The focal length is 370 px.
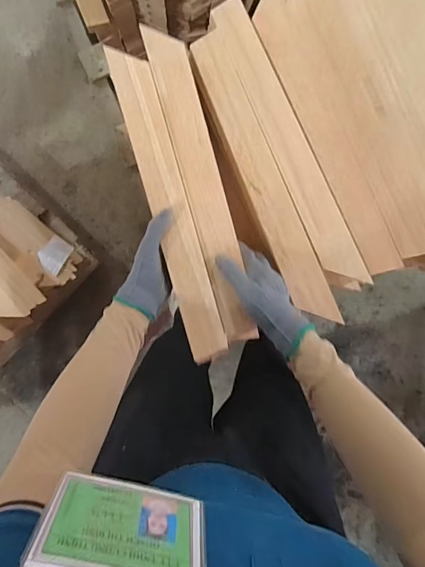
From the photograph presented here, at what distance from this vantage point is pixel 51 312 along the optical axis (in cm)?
118.1

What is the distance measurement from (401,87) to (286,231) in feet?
0.842

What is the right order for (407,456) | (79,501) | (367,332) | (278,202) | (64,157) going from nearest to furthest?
(79,501), (407,456), (278,202), (64,157), (367,332)

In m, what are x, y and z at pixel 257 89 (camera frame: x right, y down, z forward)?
(0.064, -0.277, 0.478)

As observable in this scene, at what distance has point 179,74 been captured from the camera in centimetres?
46.1

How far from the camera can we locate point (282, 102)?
1.592 ft

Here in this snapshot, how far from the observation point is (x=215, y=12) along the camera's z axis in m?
0.451

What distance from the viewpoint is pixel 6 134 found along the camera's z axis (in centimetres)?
112.9

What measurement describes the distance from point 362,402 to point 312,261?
0.186 metres

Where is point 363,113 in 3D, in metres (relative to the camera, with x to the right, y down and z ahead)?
(0.211, -0.242, 0.497)

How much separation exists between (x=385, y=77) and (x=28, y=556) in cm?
61.1

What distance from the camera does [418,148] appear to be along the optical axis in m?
0.516

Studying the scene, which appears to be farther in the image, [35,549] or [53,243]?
[53,243]

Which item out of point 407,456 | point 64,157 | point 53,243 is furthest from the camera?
point 64,157

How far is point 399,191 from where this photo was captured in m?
0.525

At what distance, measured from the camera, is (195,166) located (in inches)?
18.87

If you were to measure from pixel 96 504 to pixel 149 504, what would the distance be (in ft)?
0.115

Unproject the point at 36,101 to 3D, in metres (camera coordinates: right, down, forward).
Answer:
(-0.616, -0.635, 1.113)

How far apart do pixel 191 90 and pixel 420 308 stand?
1.202m

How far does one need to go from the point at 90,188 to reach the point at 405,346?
47.29 inches

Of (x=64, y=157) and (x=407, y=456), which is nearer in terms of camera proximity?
(x=407, y=456)

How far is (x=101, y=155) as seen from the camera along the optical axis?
1.167 meters
